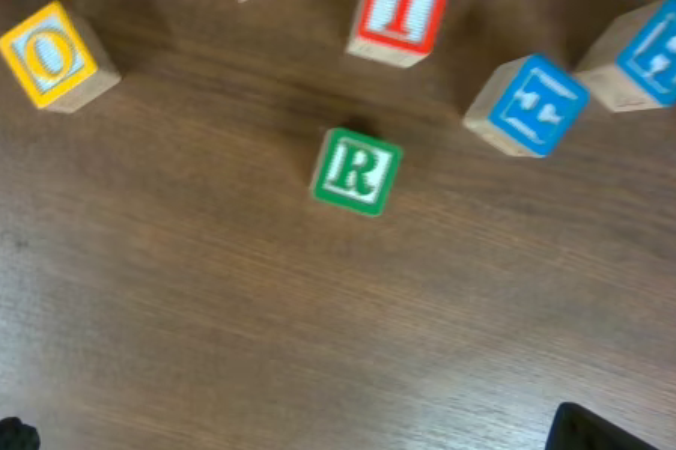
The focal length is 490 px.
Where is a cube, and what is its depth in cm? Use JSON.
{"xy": [529, 104], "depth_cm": 19.4}
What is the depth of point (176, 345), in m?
0.257
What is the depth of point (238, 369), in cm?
25.9
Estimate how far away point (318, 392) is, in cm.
26.1
